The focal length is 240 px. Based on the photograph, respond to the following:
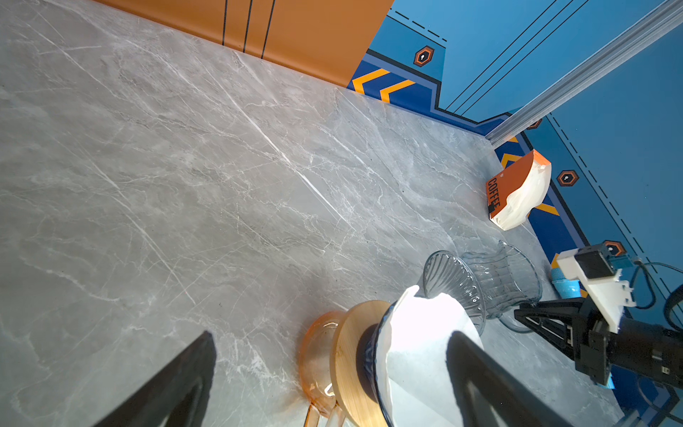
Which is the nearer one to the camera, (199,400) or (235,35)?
(199,400)

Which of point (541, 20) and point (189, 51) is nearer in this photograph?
point (189, 51)

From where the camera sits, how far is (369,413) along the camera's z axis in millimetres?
195

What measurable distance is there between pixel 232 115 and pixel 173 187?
0.471 ft

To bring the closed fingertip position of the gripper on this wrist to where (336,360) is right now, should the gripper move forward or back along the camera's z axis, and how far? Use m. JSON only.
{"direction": "forward", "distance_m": 0.105}

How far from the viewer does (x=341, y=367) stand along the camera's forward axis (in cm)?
19.9

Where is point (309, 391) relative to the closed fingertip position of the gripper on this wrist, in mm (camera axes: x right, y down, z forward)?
(-24, 128, 156)

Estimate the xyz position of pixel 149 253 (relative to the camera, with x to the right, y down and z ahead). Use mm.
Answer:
(-197, 45, 257)

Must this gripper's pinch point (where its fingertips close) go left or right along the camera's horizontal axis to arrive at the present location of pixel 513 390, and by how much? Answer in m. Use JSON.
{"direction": "right", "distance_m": 0.049}

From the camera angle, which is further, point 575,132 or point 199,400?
point 575,132

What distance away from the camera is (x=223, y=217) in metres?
0.307

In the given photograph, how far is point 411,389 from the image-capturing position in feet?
0.656

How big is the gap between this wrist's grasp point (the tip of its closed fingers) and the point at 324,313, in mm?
236

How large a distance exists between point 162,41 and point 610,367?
2.435ft

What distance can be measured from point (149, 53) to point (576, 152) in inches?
39.42

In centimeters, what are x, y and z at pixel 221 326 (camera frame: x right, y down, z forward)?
(-12.1, 11.9, 26.0)

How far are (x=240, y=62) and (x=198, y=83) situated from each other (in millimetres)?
98

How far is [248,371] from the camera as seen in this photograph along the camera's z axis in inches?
9.98

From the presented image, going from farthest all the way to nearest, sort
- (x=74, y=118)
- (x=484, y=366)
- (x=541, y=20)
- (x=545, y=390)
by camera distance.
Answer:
(x=541, y=20), (x=545, y=390), (x=74, y=118), (x=484, y=366)

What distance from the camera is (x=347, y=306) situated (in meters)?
0.334

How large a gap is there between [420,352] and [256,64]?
0.496 m

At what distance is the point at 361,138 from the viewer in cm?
50.2

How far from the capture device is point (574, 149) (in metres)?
0.668

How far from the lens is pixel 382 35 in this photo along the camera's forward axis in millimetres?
495

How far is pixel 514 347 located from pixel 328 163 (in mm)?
472

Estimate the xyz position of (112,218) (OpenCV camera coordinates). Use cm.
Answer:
(-23.5, 1.0, 25.5)

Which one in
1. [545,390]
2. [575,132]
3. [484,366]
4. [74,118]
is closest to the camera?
[484,366]
